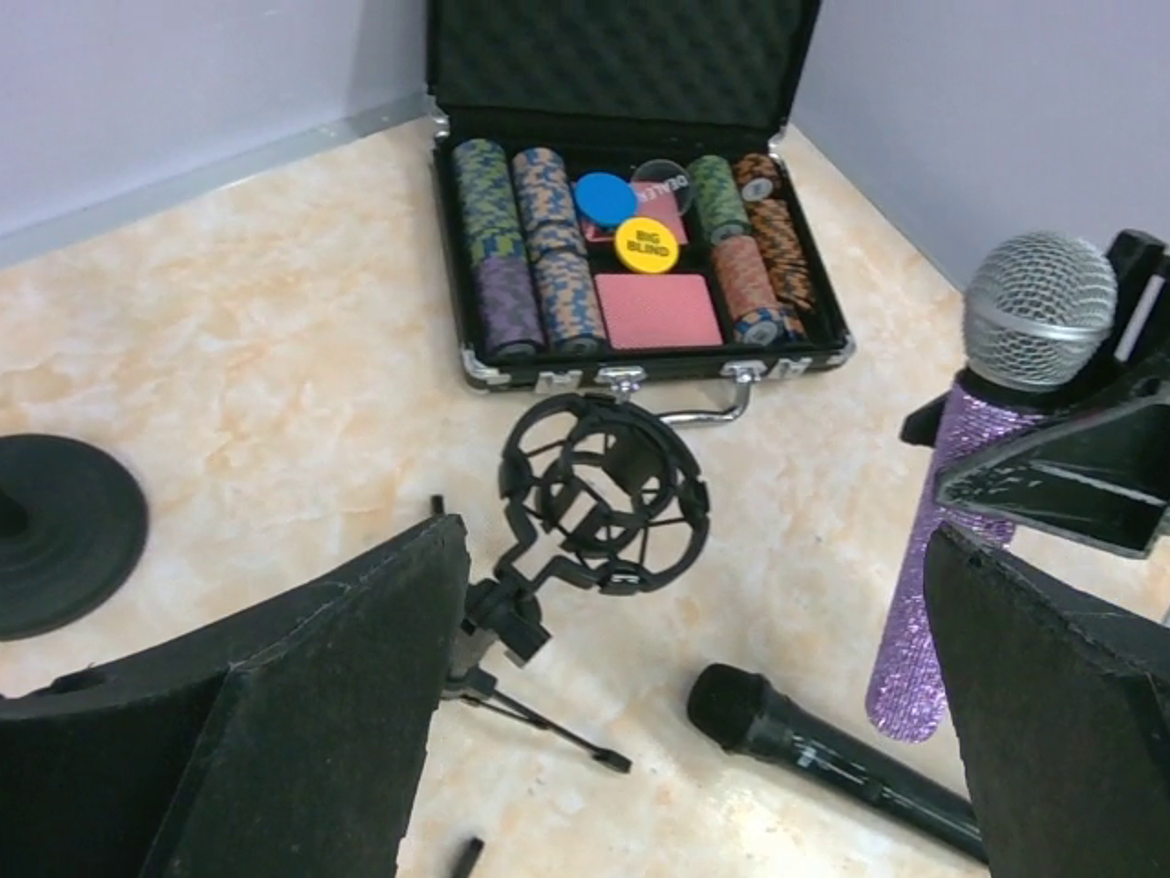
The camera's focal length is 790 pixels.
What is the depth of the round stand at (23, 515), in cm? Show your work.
Real size ≈ 10.7 cm
Endpoints: (23, 436), (23, 637)
Apparent size = 637 − 436 = 201 px
Distance from the camera = focal length × real size ÷ apparent size = 790 × 10.7 ÷ 201 = 42.1 cm
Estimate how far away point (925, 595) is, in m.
0.147
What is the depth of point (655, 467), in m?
0.349
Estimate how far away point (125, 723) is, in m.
0.062
